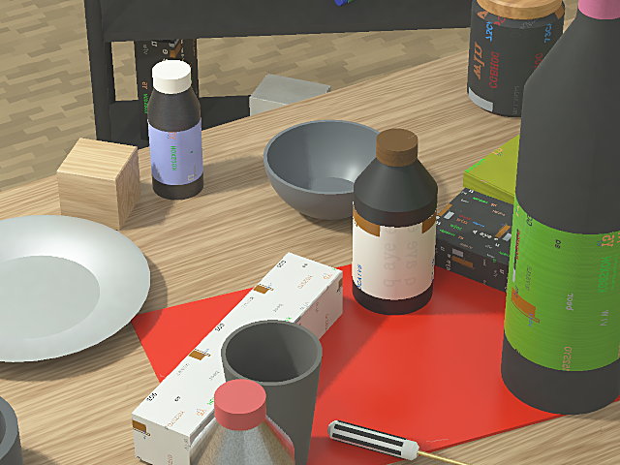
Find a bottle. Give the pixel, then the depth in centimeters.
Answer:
[394, 228], 123.8 centimeters

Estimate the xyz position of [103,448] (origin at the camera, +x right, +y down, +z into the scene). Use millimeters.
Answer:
(-141, 147, 1175)

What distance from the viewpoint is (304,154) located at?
56.13 inches

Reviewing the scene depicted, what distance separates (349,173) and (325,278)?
191 millimetres

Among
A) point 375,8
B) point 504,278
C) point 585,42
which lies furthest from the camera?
point 375,8

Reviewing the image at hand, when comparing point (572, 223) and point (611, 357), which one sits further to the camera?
point (611, 357)

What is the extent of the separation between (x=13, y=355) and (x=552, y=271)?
0.388 meters

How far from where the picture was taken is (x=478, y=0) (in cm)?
147.1

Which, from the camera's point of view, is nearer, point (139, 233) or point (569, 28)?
point (569, 28)

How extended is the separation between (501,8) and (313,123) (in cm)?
18.8

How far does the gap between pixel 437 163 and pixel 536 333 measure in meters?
0.317

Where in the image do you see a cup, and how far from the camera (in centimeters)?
(275, 362), 114.7 centimeters

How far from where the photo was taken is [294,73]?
3.104 metres

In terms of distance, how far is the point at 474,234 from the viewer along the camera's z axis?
1320mm

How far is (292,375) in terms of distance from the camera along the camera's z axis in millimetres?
1148

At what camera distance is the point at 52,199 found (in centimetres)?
141.2

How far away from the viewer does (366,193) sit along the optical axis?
48.74 inches

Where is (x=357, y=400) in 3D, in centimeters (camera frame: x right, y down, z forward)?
(3.4, 11.8, 120.9)

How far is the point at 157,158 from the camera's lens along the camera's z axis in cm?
139.2
